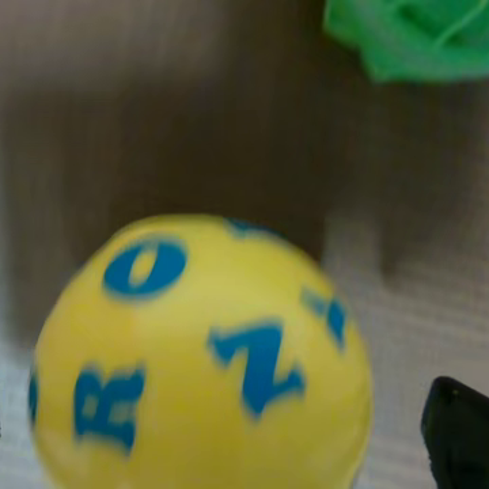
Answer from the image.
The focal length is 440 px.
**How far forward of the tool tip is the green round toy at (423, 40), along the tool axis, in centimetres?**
~2.2 centimetres

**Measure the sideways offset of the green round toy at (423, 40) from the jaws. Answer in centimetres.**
4.3 centimetres to the right

